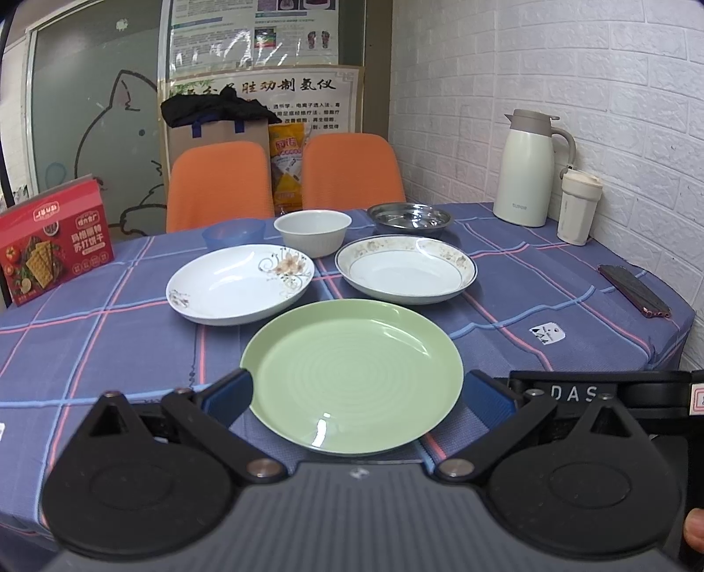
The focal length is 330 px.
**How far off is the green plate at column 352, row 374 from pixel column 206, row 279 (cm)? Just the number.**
24.0

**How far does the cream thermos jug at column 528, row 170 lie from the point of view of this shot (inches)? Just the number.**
23.2

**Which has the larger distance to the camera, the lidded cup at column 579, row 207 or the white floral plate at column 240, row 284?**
lidded cup

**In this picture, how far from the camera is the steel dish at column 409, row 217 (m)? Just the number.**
0.558

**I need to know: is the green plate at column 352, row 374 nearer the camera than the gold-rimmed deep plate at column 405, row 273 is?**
yes

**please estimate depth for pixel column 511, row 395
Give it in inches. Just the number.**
4.0

